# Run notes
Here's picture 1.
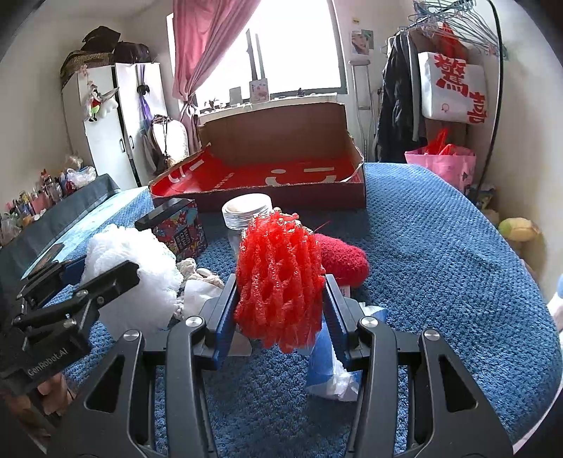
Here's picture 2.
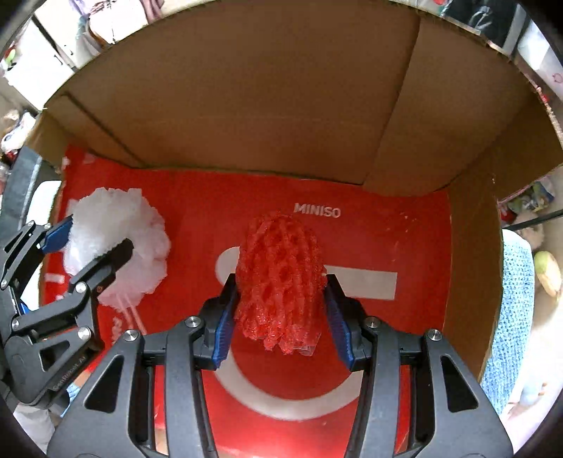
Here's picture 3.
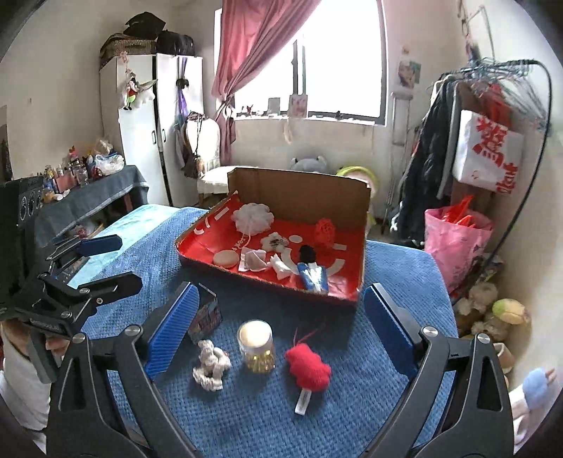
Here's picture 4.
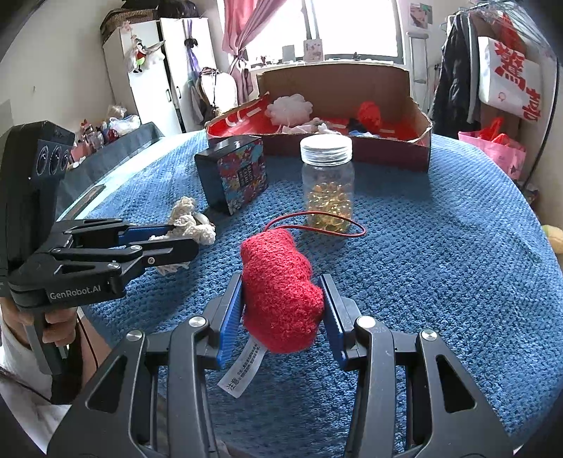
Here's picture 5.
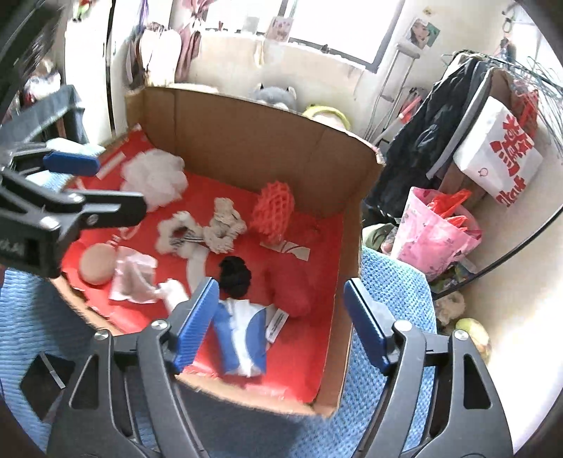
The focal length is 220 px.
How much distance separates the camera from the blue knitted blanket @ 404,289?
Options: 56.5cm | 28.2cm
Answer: 28.2cm
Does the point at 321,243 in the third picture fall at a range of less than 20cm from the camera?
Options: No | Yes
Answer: No
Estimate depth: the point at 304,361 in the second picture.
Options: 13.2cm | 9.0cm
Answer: 13.2cm
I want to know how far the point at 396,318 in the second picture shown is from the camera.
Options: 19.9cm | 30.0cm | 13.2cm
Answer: 13.2cm
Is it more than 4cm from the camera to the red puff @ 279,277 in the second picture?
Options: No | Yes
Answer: Yes
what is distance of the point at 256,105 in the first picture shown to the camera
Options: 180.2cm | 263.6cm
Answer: 180.2cm
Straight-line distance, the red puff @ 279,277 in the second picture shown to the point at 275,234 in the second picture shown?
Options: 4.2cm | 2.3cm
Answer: 2.3cm
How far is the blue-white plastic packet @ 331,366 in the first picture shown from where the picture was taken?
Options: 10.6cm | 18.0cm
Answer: 10.6cm
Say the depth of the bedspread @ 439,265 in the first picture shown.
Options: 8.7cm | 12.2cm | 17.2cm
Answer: 17.2cm
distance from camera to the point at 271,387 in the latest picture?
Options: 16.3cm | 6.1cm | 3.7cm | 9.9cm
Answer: 16.3cm
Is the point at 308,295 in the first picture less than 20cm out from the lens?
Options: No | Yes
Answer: Yes
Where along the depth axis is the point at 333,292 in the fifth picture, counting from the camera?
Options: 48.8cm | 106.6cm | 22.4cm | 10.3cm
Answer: 22.4cm
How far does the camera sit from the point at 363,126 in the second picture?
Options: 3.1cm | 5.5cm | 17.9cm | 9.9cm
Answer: 9.9cm
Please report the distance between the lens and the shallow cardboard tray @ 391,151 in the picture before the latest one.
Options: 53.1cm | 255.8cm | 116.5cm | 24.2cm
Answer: 24.2cm
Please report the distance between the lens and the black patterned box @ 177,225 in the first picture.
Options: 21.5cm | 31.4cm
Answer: 21.5cm
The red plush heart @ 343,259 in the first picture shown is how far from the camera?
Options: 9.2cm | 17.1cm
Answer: 17.1cm
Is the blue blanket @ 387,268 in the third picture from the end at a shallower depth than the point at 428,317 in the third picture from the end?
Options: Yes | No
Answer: No
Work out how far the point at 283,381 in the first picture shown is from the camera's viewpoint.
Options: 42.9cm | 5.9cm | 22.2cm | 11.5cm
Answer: 11.5cm
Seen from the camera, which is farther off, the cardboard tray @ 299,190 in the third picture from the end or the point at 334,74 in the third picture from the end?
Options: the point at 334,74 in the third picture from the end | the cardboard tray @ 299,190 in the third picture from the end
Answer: the point at 334,74 in the third picture from the end
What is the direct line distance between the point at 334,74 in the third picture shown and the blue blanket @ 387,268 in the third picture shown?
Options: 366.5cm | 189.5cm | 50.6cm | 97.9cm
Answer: 189.5cm
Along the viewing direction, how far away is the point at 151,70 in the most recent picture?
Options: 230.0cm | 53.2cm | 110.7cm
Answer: 110.7cm
